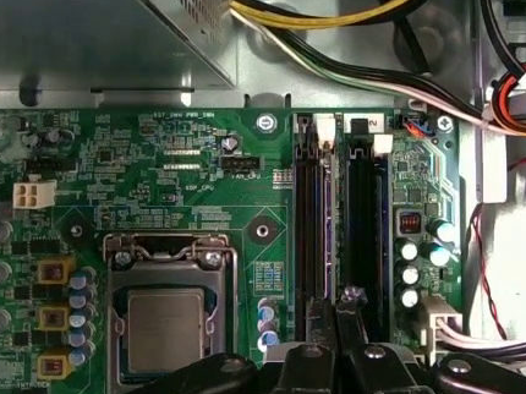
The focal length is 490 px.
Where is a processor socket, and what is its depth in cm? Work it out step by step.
Position in the image: (165, 321)
Endpoints: (126, 332), (203, 329)
Size in the image = sqrt((203 - 126)**2 + (332 - 329)**2) = 77 px
Actual size ~ 3.0 cm
Depth = focal length * actual size / size in the image = 490 * 3.0 / 77 = 19.1 cm
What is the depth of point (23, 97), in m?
0.203
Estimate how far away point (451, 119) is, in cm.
19.8
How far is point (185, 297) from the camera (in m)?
0.189
